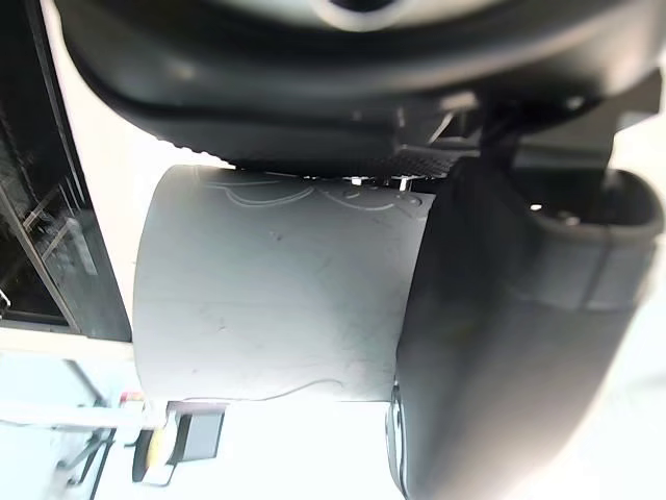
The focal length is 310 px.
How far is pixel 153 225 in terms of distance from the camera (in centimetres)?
7.1

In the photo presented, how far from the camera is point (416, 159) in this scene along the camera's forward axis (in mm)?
66

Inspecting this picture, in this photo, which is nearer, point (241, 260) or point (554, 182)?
point (554, 182)

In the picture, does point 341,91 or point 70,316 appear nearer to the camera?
point 341,91

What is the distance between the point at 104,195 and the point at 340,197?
0.342 meters

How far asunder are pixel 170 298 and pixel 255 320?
0.064 ft

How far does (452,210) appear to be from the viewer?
0.055 meters

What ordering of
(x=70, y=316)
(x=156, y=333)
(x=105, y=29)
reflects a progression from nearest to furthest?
(x=105, y=29)
(x=156, y=333)
(x=70, y=316)

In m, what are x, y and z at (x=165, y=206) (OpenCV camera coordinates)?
(-0.042, -0.013, 0.073)

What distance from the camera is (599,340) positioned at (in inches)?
1.89

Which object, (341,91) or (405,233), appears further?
(405,233)

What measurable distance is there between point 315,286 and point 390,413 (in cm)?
3.7

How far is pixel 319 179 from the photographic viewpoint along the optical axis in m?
0.080

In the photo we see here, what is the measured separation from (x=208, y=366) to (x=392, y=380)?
4.4 cm

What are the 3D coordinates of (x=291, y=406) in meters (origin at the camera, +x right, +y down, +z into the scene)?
(-0.014, 0.035, 0.077)

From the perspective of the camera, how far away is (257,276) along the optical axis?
0.072 m

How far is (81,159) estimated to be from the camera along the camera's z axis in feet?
0.950

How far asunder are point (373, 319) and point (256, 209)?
3.8 centimetres

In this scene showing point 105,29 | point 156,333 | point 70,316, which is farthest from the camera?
point 70,316

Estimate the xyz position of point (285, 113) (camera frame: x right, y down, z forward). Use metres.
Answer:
(-0.010, -0.025, 0.052)

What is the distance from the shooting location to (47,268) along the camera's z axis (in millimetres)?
466

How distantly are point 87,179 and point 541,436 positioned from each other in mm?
398

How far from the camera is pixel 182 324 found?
0.071 m
